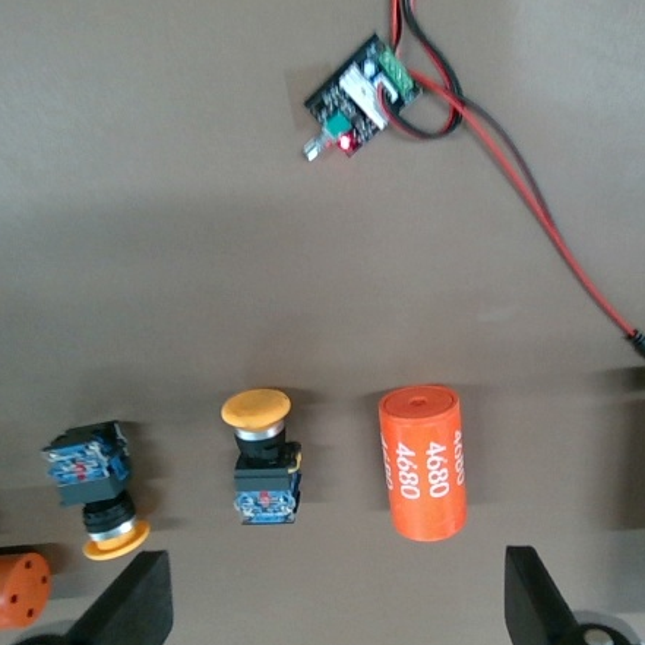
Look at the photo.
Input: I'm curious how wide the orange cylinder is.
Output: 1.8 in
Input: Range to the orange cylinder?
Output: 12.3 in
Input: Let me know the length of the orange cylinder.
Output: 3.6 in
